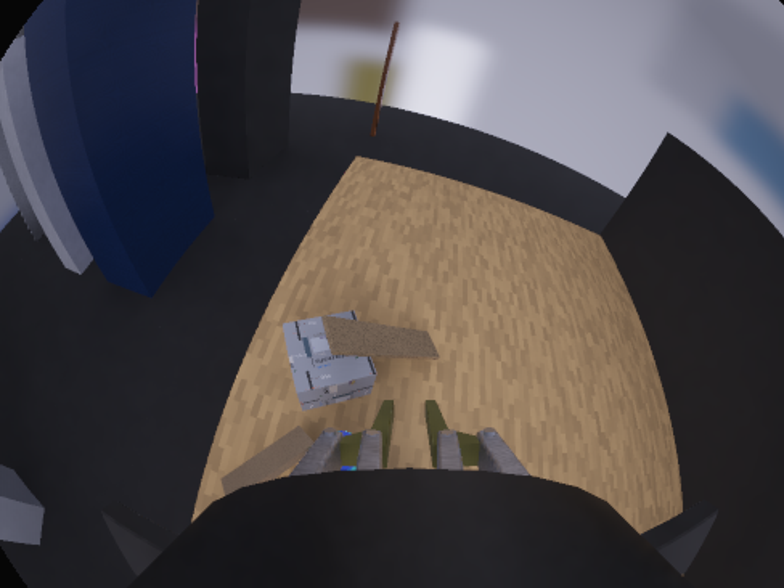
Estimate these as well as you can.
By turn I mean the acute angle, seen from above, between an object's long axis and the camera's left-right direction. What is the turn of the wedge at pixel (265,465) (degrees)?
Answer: 42
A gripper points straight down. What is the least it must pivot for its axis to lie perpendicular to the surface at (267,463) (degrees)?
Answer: 45
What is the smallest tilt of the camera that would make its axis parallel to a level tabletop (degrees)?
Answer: 49
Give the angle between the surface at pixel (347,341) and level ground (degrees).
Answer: 31
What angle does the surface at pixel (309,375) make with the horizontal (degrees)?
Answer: 0
